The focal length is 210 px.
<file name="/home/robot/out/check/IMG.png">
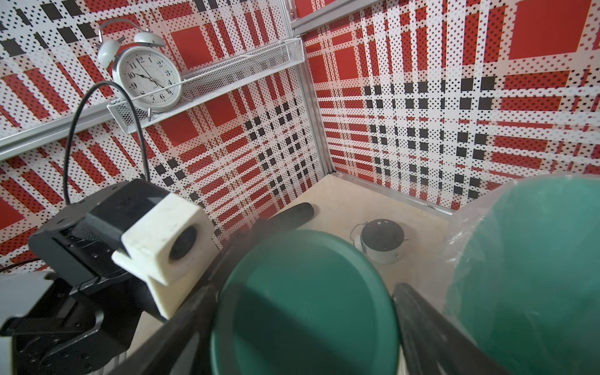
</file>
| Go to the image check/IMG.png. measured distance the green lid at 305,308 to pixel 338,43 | 61.2 centimetres |
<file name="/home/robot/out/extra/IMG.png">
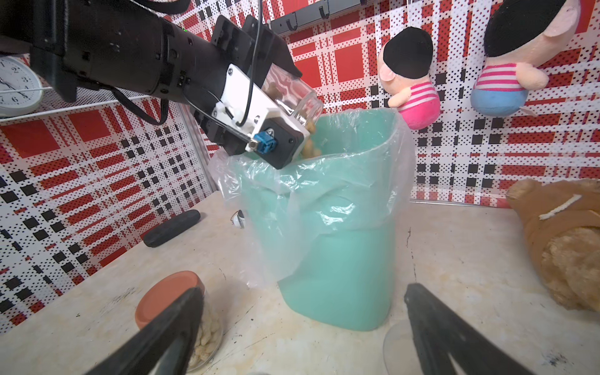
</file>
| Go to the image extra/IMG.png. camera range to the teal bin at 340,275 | 25.2 centimetres |
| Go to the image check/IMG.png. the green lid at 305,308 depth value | 8.8 centimetres |
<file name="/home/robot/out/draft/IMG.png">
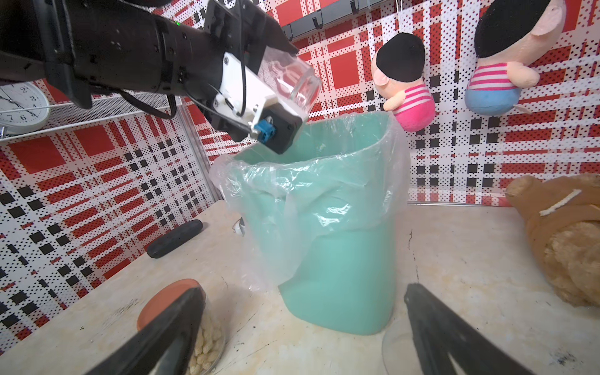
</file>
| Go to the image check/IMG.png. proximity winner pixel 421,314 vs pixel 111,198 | pixel 421,314 |
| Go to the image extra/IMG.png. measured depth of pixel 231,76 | 18.9 centimetres |
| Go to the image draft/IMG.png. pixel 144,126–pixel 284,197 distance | 76.5 centimetres |
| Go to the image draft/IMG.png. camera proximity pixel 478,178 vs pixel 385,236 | pixel 385,236 |
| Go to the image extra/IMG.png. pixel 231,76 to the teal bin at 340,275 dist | 23.2 centimetres |
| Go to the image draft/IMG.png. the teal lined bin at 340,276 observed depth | 25.1 centimetres |
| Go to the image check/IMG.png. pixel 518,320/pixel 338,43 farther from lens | pixel 338,43 |
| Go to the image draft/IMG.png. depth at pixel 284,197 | 21.0 centimetres |
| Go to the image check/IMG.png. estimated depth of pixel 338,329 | 8.4 centimetres |
